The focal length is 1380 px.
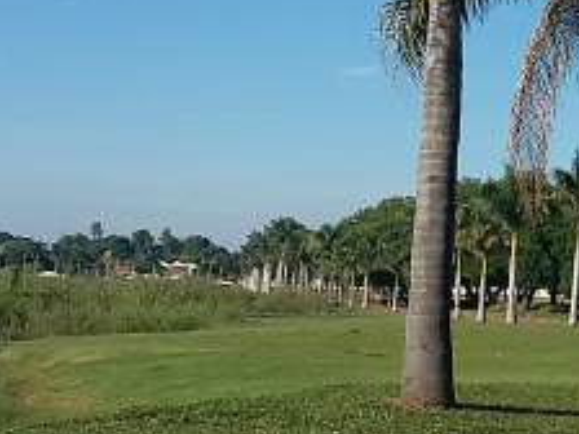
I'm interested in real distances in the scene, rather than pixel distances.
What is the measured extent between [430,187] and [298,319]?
65.5 metres

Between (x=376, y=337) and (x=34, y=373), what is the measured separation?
14534 mm

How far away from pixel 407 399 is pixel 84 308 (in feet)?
172

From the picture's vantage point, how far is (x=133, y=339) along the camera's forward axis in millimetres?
47393

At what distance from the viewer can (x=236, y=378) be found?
27.4 meters

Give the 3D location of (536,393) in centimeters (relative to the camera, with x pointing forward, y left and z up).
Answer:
(1595, -286, -207)

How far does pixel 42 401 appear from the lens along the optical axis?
2760 cm

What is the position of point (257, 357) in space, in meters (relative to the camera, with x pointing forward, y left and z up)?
(32.92, 0.72, -3.29)

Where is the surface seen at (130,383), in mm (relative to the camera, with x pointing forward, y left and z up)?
(28653, 3134, -3333)

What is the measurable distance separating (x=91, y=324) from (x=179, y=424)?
49.3 metres

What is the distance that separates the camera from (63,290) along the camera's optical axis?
70.6m

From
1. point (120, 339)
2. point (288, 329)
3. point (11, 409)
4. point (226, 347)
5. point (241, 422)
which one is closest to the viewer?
point (241, 422)

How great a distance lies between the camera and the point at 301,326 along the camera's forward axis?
59.9m

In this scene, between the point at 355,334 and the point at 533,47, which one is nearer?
the point at 533,47

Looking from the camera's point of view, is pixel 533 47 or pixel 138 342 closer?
pixel 533 47

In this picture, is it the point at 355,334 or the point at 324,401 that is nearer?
the point at 324,401

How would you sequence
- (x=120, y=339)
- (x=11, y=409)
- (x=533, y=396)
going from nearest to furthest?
(x=533, y=396), (x=11, y=409), (x=120, y=339)

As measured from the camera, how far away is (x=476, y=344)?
1698 inches

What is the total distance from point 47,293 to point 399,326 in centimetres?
1771

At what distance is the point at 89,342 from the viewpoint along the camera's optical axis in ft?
149

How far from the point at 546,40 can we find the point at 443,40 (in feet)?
16.2

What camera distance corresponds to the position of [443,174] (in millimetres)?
13139

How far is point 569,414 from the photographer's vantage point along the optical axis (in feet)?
45.2
